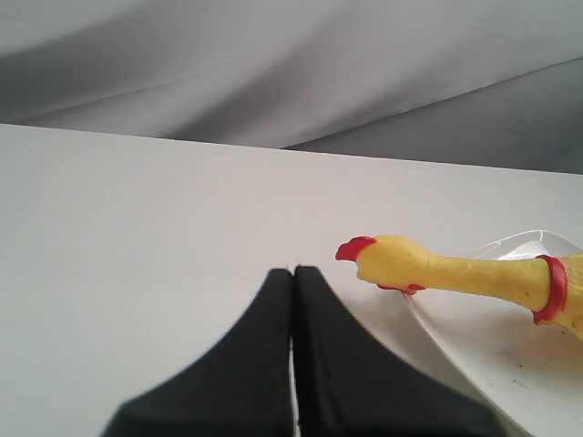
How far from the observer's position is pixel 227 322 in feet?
1.209

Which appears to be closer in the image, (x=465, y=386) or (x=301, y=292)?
(x=301, y=292)

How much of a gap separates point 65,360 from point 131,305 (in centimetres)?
6.6

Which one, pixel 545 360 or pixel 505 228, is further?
pixel 505 228

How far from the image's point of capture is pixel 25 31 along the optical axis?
81.0 centimetres

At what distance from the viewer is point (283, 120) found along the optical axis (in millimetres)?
870

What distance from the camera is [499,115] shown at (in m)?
0.836

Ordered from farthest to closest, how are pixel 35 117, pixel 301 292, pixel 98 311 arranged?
pixel 35 117 → pixel 98 311 → pixel 301 292

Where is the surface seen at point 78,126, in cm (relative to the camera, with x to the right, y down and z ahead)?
(-42.4, -14.5, 91.0)

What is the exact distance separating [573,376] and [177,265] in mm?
339

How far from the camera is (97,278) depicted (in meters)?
0.409

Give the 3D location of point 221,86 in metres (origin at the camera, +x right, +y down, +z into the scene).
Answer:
(-0.127, -0.208, 0.841)

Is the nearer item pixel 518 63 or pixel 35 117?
pixel 518 63

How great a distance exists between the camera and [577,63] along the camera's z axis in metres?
0.776

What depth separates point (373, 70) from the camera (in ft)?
2.650

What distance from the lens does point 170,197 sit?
21.31 inches

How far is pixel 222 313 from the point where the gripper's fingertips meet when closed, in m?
0.273

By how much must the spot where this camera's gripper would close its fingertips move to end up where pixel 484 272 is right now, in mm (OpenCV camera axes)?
(136, 21, 200)

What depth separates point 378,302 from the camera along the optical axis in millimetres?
398

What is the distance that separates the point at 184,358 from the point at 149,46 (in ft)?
2.094

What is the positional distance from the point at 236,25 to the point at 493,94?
1.557 ft

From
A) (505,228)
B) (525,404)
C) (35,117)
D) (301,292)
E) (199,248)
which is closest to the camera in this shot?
(301,292)

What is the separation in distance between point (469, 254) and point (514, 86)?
18.67 inches

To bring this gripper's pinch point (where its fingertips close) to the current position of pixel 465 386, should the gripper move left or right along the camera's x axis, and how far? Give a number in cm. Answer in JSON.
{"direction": "right", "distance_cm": 12.6}

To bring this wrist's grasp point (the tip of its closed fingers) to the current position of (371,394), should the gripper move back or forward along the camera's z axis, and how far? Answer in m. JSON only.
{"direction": "back", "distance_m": 0.060}

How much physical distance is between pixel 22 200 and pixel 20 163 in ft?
0.352

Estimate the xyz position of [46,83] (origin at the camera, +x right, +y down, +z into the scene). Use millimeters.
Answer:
(-464, -219, 863)
